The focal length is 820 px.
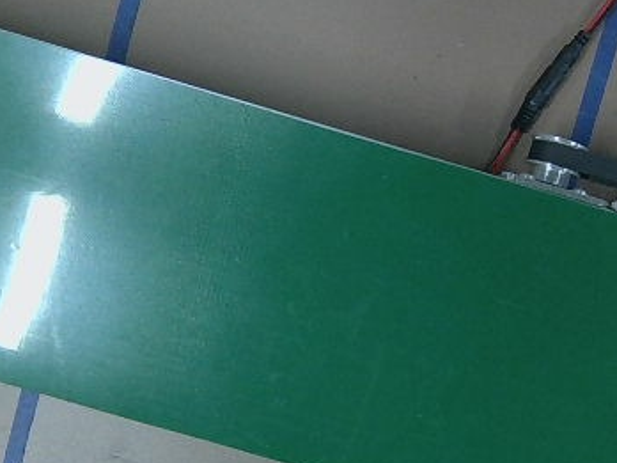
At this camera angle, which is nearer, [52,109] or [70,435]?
[52,109]

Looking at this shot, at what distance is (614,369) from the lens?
1.154ft

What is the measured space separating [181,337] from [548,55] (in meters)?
0.232

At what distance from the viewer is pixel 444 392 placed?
36.2 centimetres

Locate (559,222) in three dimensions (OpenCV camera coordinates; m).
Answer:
(0.111, -0.004, 0.355)

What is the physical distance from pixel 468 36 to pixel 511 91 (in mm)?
36

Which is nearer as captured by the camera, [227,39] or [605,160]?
[605,160]

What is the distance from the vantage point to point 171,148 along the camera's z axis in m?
0.379

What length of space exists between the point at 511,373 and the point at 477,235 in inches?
2.53

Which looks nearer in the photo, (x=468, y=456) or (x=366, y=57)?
(x=468, y=456)

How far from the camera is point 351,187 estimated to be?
0.368 metres

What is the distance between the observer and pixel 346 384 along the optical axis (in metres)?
0.368

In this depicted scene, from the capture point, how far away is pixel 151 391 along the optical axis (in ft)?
1.244

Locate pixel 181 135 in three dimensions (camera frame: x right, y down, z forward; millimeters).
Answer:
(-55, -42, 379)

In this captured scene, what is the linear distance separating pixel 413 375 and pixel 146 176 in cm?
14.9

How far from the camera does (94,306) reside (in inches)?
15.09

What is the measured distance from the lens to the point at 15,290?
1.272ft

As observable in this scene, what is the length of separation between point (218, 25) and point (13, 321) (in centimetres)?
18.0

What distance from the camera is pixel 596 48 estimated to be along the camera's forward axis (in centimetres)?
41.8

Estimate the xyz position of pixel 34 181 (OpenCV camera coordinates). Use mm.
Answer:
(-121, -21, 387)
